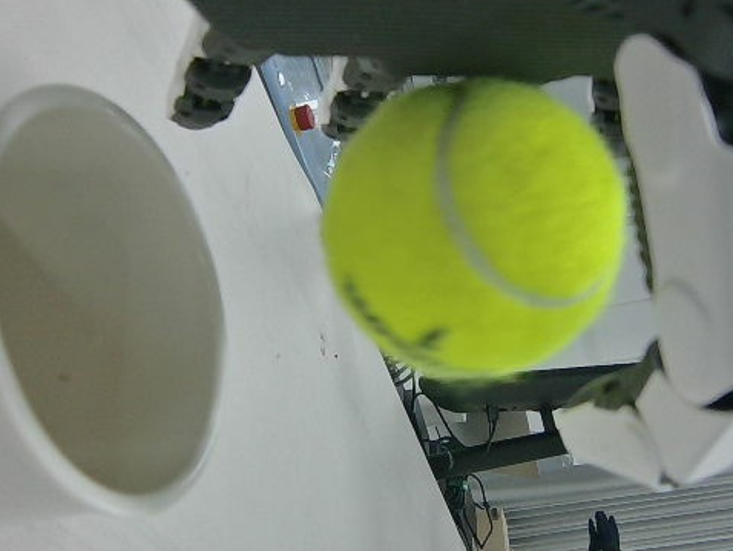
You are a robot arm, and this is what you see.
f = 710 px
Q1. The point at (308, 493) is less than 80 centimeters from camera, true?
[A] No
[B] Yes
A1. B

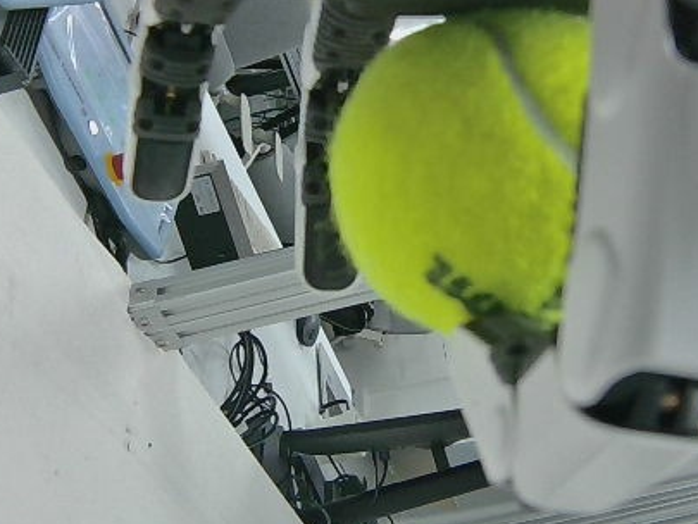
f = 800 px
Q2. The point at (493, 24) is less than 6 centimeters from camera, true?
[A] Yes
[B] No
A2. B

